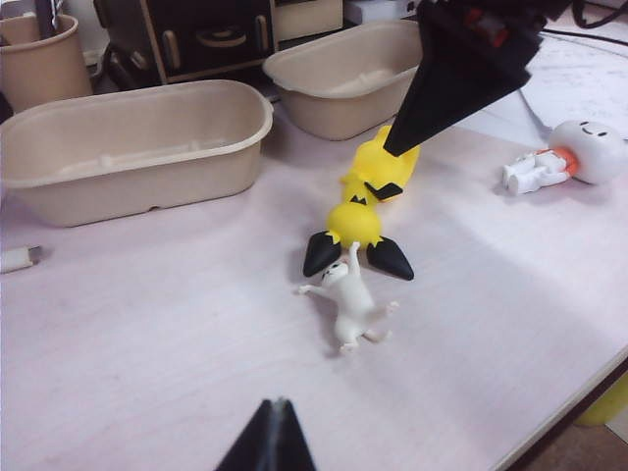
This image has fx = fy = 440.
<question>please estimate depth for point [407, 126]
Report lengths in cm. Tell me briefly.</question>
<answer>Point [407, 126] is at a depth of 24.8 cm.</answer>
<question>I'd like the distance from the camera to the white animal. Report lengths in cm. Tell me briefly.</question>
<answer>In camera coordinates, the white animal has a depth of 22.7 cm.</answer>
